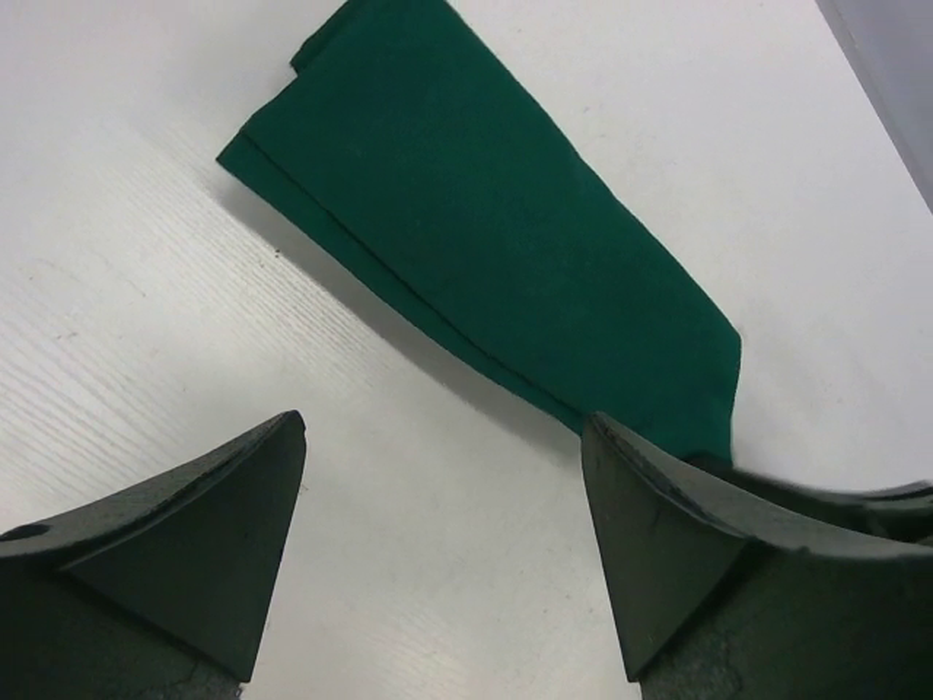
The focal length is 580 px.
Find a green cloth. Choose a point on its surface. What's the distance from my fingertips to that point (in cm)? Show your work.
Where the fingertips would meet: pixel (444, 422), depth ≈ 14.9 cm
Green cloth: pixel (403, 149), depth ≈ 31.6 cm
Ahead = object depth - fingertip depth = 31.6 - 14.9 = 16.7 cm
Right of the fingertips ≈ -2.8 cm
Down from the fingertips ≈ -13.2 cm
Total distance = √(ahead² + right² + down²) = √(16.7² + (-2.8)² + (-13.2)²) = 21.5 cm
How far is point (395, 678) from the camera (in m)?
0.36
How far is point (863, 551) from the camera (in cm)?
6.1
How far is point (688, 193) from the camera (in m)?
0.43
